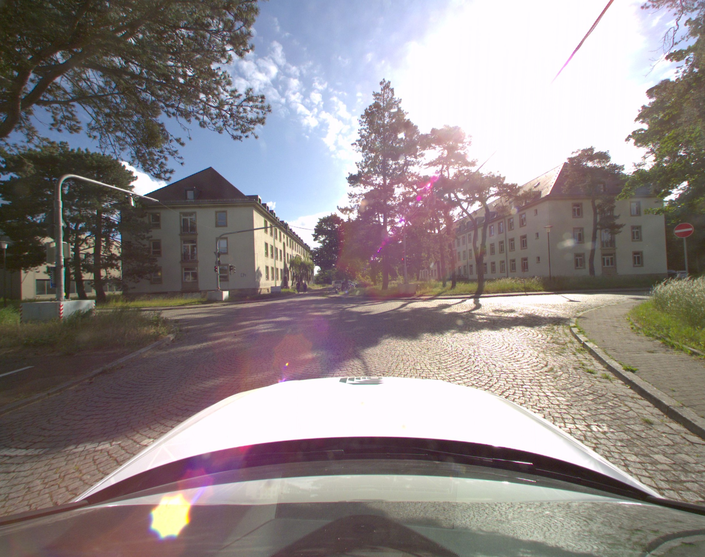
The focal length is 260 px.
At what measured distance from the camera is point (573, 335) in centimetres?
688

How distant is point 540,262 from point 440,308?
33783 millimetres

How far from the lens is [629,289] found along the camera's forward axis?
20.8 metres

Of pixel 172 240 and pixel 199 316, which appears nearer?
pixel 199 316

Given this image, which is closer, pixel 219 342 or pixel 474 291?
pixel 219 342

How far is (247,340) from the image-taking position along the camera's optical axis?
23.8 ft

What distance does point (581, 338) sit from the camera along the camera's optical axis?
6.15 metres

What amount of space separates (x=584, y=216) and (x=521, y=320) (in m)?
38.3

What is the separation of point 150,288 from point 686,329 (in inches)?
1709

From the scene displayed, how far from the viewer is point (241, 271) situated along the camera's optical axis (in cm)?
3405

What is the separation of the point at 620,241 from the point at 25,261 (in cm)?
6821

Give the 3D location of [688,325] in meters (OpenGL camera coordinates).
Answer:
(6.76, -0.99, -5.40)

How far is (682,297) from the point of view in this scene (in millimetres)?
6108

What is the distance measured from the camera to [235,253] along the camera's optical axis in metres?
34.0

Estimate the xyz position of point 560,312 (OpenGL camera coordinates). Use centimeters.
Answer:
(839, -145, -1089)

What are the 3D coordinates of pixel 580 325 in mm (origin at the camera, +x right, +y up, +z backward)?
(6440, -1384, -7621)

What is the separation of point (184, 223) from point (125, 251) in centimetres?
760

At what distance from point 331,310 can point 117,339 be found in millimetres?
8661

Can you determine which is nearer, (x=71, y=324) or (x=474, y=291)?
(x=71, y=324)

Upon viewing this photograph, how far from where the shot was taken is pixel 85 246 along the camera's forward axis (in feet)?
83.9

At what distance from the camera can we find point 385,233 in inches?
1248

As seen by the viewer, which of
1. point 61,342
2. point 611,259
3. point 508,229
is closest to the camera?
point 61,342

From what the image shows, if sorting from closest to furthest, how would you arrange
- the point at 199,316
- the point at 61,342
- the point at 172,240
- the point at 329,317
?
the point at 61,342 → the point at 329,317 → the point at 199,316 → the point at 172,240
